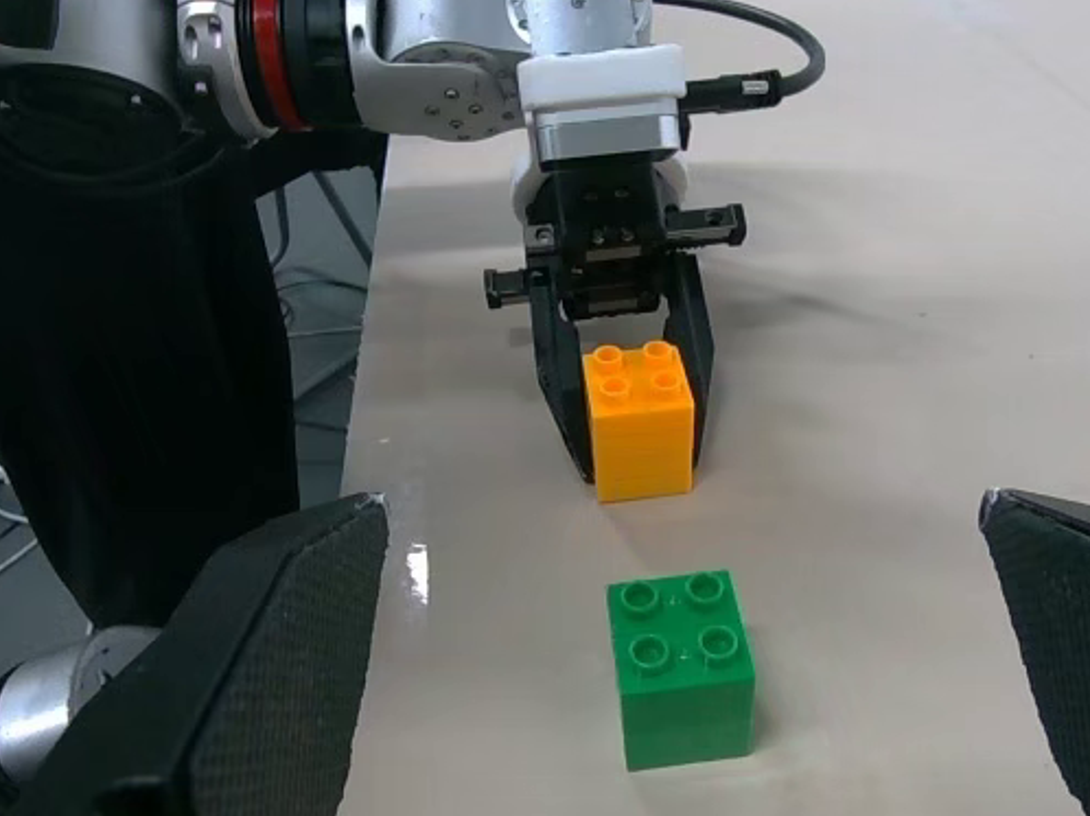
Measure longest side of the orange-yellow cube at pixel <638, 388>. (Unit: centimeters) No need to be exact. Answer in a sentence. I'd put the orange-yellow cube at pixel <638, 388> at 4cm.
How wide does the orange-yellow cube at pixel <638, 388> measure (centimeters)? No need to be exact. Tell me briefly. Something like 3cm.
